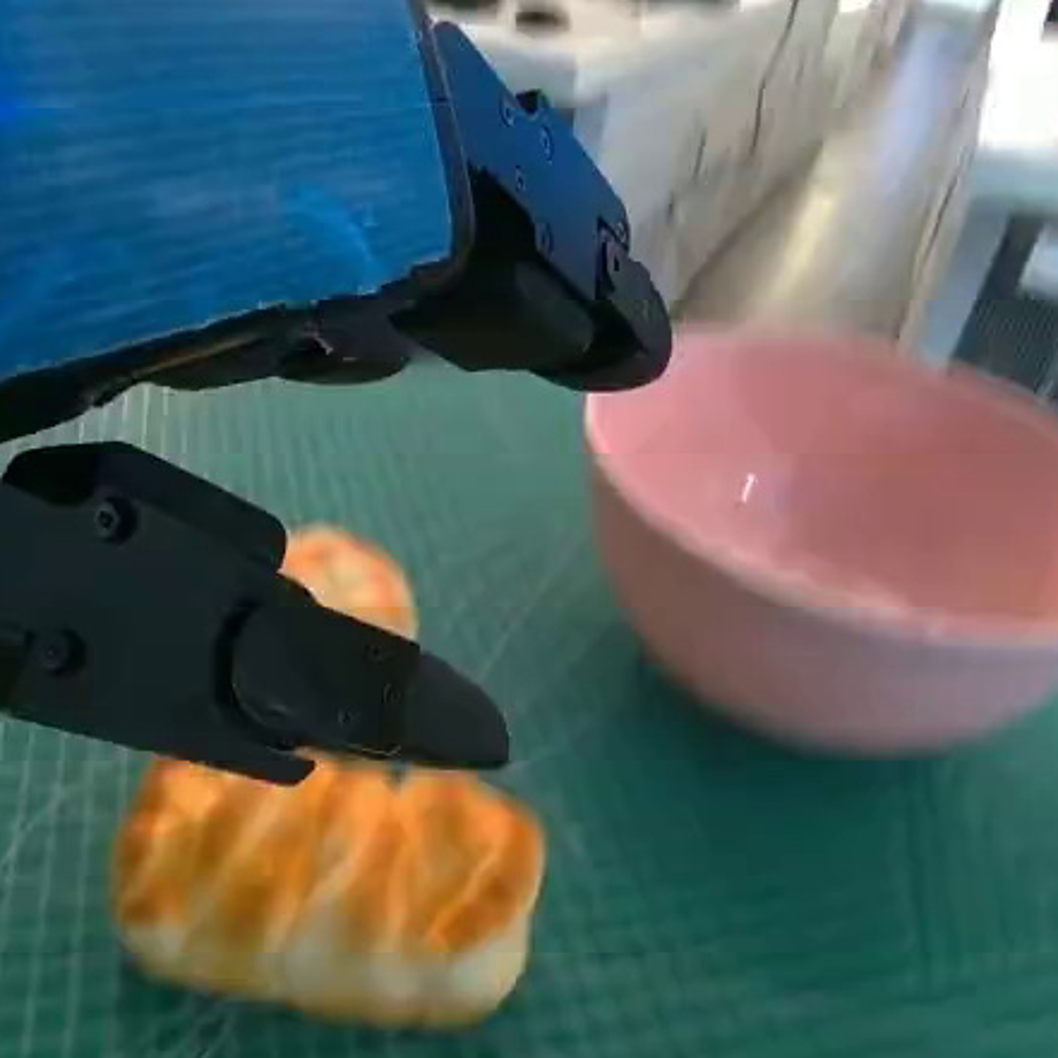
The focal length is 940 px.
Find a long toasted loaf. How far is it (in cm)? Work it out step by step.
Pixel: (329, 884)
Endpoints: (112, 864), (532, 912)
Apparent size = √((532 - 112)² + (912 - 864)²) = 423 px
Physical size ≈ 10.2 cm
Depth = focal length · physical size / apparent size = 940 · 10.2 / 423 = 22.7 cm
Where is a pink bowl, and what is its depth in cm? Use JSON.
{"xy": [888, 560], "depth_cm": 41.1}
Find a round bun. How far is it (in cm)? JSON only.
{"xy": [351, 579], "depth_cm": 31.7}
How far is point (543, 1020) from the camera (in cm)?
24.5
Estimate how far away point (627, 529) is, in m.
0.297
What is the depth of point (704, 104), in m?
1.851
